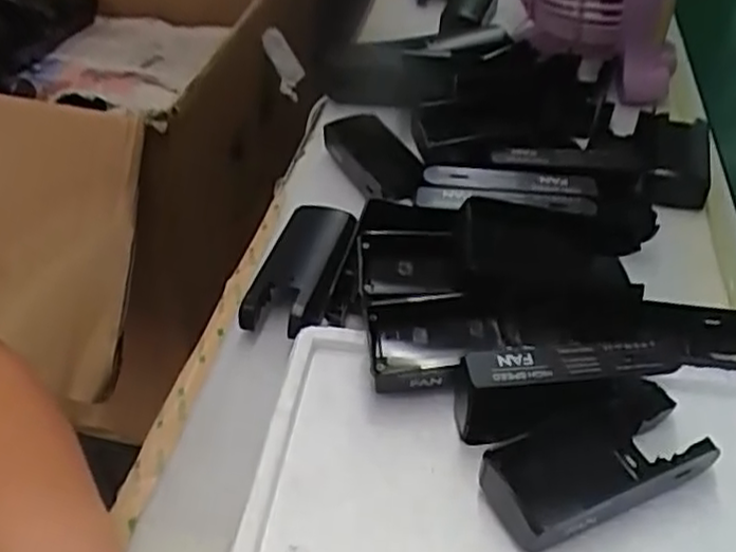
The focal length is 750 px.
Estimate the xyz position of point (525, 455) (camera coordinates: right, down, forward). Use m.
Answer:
(0.072, 0.082, 0.346)

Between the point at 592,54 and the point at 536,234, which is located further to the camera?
the point at 592,54

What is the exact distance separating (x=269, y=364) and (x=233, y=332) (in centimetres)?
3.7

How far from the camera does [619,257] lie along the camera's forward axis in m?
0.437

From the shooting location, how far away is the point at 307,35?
0.709m

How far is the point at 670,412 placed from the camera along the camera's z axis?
37.5 centimetres

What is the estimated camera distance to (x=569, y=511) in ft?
1.122

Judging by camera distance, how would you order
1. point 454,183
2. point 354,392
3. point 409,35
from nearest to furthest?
point 354,392, point 454,183, point 409,35

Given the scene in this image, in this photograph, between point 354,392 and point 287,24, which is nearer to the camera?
point 354,392

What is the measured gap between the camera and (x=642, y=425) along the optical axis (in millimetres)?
369

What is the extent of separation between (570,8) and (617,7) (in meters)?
0.055

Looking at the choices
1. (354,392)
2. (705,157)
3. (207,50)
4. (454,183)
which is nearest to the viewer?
(354,392)

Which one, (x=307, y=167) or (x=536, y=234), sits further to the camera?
(x=307, y=167)

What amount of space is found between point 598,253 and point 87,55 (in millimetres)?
732

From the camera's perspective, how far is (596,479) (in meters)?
0.352

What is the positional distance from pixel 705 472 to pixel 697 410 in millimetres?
37

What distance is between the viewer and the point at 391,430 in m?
0.373

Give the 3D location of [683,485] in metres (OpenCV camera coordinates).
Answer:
(0.145, 0.096, 0.346)

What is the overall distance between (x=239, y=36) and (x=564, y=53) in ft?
1.396

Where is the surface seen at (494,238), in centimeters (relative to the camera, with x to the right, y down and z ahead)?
(6.9, -2.1, 41.2)

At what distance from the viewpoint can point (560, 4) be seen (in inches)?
22.09

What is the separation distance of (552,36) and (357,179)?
0.199 meters

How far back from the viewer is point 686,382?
15.19 inches
